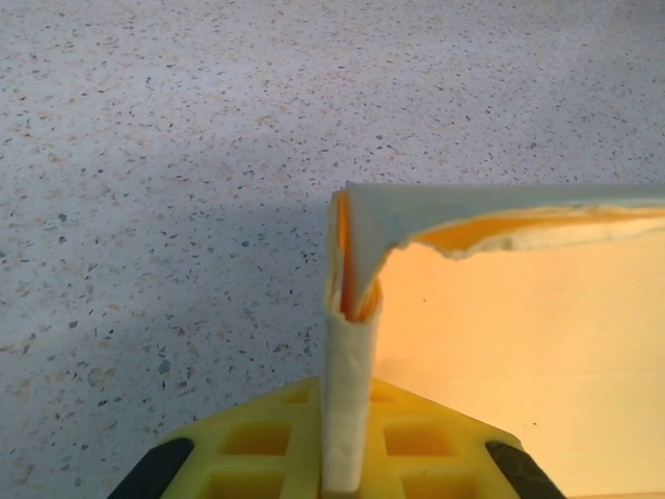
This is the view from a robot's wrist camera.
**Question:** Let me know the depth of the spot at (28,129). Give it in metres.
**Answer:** Looks like 0.199 m.

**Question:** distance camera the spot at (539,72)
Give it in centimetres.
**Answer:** It's roughly 32.5 cm from the lens.

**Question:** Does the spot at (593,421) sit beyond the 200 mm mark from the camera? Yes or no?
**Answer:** No.

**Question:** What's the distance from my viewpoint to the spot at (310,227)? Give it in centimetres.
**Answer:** I'd estimate 19.8 cm.

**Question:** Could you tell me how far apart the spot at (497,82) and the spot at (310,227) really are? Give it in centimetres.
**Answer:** They're about 20.7 cm apart.

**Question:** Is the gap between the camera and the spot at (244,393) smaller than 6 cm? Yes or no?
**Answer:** No.

